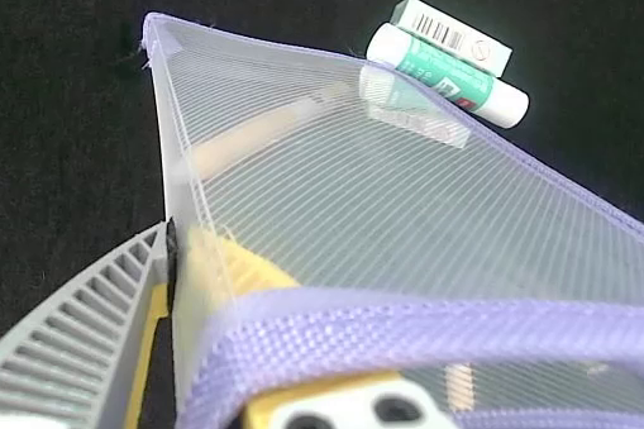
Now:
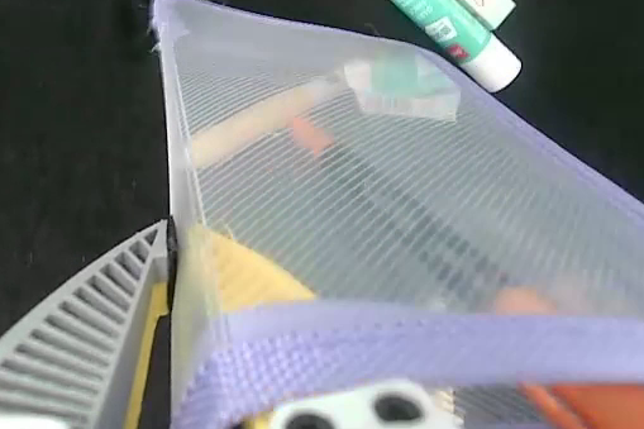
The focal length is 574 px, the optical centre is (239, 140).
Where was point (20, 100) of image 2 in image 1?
[45, 116]
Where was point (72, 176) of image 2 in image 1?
[90, 194]
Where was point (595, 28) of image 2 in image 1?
[587, 74]
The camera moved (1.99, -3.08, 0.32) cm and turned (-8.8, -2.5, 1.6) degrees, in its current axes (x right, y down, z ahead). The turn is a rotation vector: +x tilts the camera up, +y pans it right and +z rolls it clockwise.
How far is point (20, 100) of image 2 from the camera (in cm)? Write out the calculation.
In image 1: (45, 116)
Lens distortion: small
With the camera's turn undone = (45, 116) rotated by (8.8, 2.5, -1.6) degrees = (68, 33)
Shift in y = 33 - 100 = -67 px
Pixels from centre = 33 - 140 = -107 px
Depth = (focal length * move down - pixels from centre * move ahead) / shift = (574 * (-3.08) - (-107) * 0.32) / (-67) = (-1767.92 - (-34.24)) / (-67) = -1733.68 / (-67) = 25.9 cm
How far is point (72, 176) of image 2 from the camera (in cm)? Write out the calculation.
In image 1: (90, 194)
Lens distortion: small
With the camera's turn undone = (90, 194) rotated by (8.8, 2.5, -1.6) degrees = (117, 109)
Shift in y = 109 - 176 = -67 px
Pixels from centre = 109 - 140 = -31 px
Depth = (focal length * move down - pixels from centre * move ahead) / shift = (574 * (-3.08) - (-31) * 0.32) / (-67) = (-1767.92 - (-9.92)) / (-67) = -1758 / (-67) = 26.2 cm
